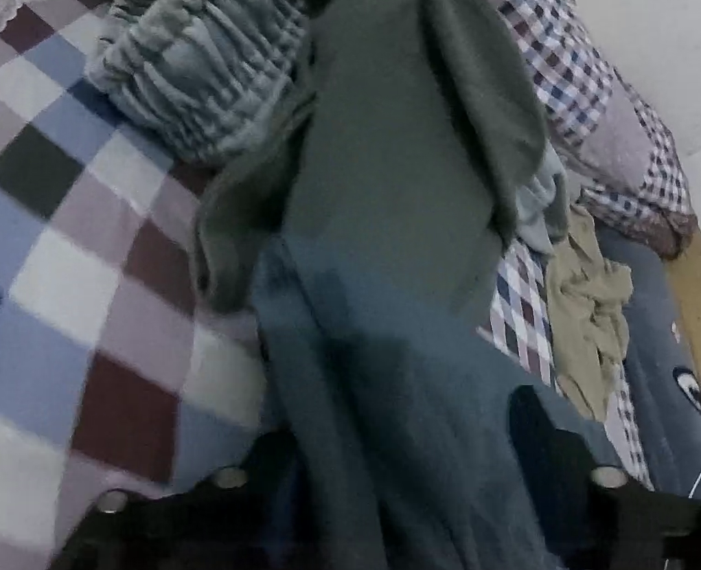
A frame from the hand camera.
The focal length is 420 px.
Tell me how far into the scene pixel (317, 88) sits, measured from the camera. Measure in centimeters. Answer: 11.8 centimeters.
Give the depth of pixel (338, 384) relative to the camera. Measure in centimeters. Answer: 11.0 centimeters.
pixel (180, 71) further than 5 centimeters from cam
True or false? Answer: True.
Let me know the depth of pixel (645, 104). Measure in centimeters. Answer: 94.7 centimeters.
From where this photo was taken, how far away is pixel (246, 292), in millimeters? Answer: 125 millimeters.
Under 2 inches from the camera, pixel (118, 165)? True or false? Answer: False.
